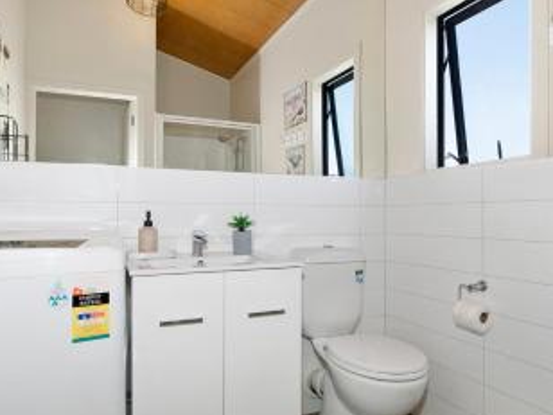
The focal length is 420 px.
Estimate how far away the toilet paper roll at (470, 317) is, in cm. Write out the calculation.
Opposite edges: (452, 317), (491, 317)
Real size ≈ 15.9 cm
Size in pixels = 491 - 452 = 39 px
Depth = focal length × real size / size in pixels = 420 × 15.9 / 39 = 171.2 cm
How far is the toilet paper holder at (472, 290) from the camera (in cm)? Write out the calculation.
Opposite edges: (456, 292), (488, 286)
Real size ≈ 13.8 cm
Size in pixels = √((488 - 456)² + (292 - 286)²) = 33 px
Depth = focal length × real size / size in pixels = 420 × 13.8 / 33 = 175.6 cm
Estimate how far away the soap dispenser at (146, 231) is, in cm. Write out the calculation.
Opposite edges: (148, 209), (147, 253)
Real size ≈ 18.1 cm
Size in pixels = √((148 - 147)² + (253 - 209)²) = 44 px
Depth = focal length × real size / size in pixels = 420 × 18.1 / 44 = 172.8 cm
